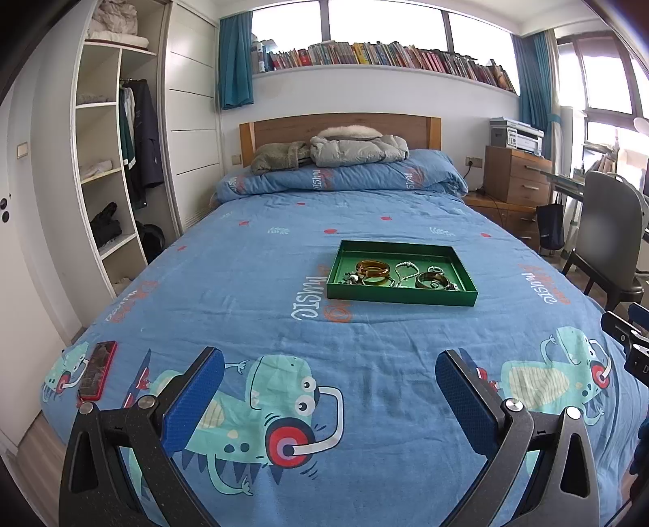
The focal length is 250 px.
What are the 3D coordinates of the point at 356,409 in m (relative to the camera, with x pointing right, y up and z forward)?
(0.035, -0.171, 0.289)

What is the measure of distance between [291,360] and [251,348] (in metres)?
0.073

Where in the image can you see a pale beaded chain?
(405, 270)

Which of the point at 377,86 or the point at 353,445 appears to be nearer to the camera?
the point at 353,445

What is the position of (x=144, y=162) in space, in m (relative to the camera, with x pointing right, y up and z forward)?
(-1.031, 0.635, 0.998)

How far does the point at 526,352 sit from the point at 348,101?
192.3cm

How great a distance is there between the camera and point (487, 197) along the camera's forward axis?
1.605 metres

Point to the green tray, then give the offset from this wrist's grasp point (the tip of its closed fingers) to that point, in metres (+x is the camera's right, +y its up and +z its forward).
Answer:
[400,298], offset (0.132, -0.006, 0.327)

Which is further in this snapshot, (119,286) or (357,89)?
(357,89)

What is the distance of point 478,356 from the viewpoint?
0.329 meters

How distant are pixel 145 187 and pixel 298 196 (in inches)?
36.96

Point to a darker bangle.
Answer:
[433, 279]

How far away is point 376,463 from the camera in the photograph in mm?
222

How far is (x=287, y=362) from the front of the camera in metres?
0.357

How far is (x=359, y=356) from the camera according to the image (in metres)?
0.361

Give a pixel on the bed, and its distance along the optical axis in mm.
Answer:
[252,307], 474 mm

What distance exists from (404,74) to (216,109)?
60.04 inches

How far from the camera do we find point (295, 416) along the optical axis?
28.4cm

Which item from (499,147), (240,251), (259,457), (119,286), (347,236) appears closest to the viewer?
(259,457)

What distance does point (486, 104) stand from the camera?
141.6 centimetres

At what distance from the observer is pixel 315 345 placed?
38.4 centimetres
